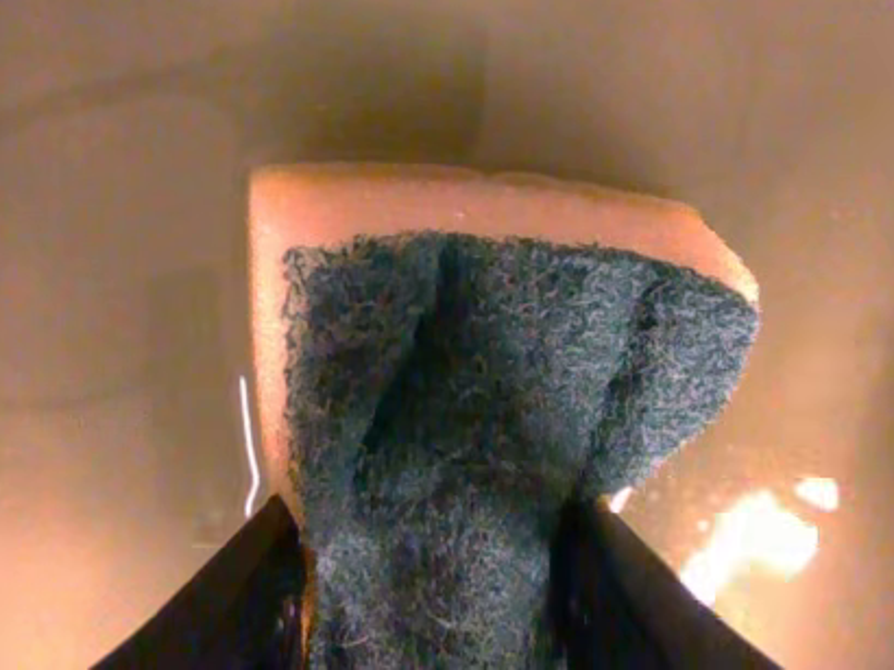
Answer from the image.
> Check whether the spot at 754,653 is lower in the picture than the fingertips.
yes
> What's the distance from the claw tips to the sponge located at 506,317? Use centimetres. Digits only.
3.5
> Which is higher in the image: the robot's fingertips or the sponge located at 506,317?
the sponge located at 506,317
